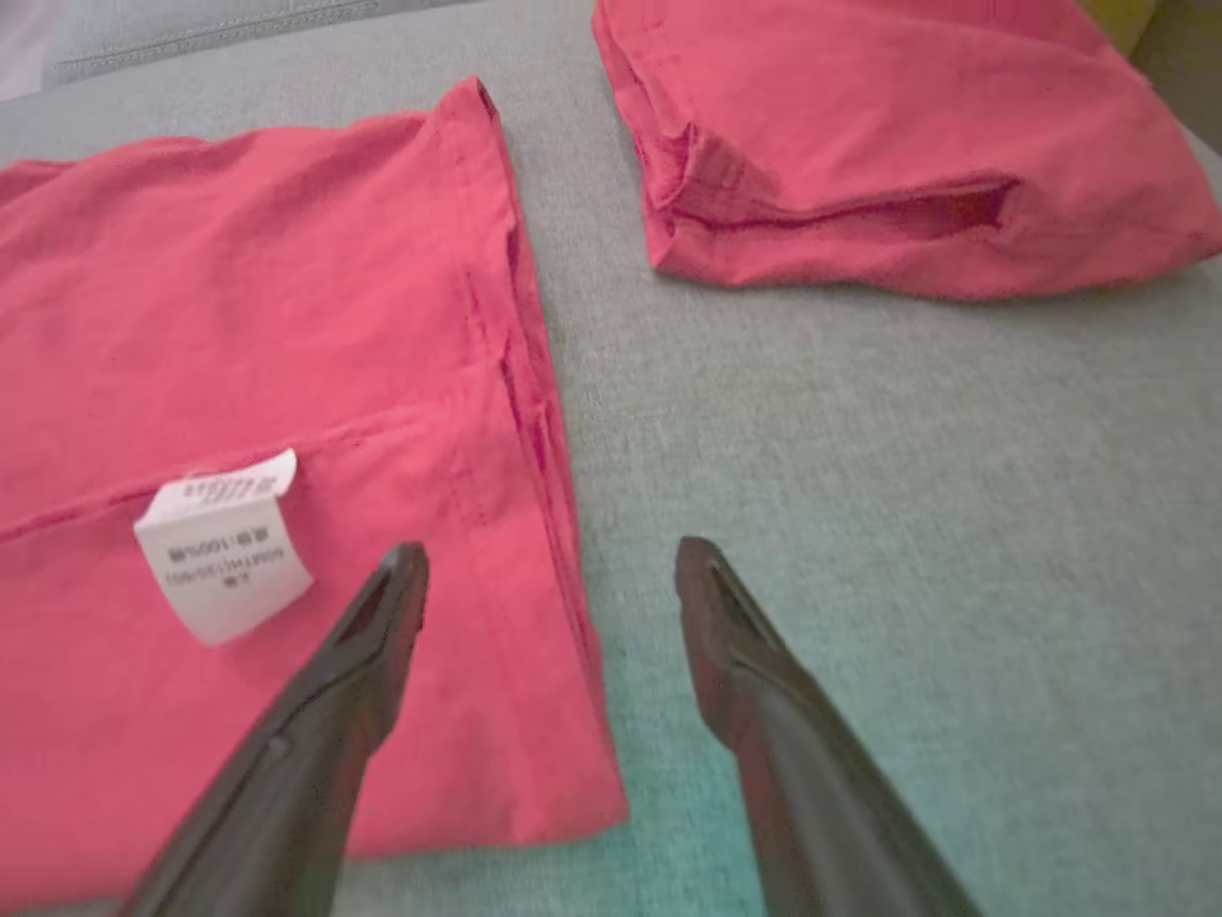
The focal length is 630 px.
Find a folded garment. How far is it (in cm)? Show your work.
Pixel: (899, 142)
Opposite edges: (635, 150), (1192, 150)
Size in pixels = 1192 − 635 = 557 px
Physical size ≈ 15.2 cm
Distance from the camera = focal length × physical size ÷ size in pixels = 630 × 15.2 ÷ 557 = 17.2 cm
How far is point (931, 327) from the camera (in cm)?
16.4
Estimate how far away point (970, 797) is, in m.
0.111
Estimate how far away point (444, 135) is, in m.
0.207
